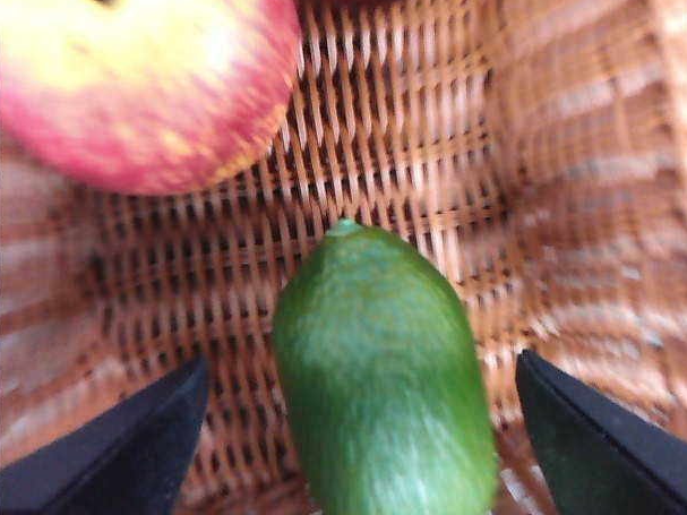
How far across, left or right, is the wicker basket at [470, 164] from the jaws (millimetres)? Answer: 33mm to the right, roughly.
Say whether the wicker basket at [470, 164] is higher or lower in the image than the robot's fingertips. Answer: The wicker basket at [470, 164] is higher in the image.
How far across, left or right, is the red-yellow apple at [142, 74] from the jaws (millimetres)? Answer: 43mm to the left, roughly.
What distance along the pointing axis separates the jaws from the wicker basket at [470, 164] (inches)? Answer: That'd be 2.4in.
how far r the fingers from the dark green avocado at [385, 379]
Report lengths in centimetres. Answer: The fingertips are 1.0cm from the dark green avocado at [385, 379].
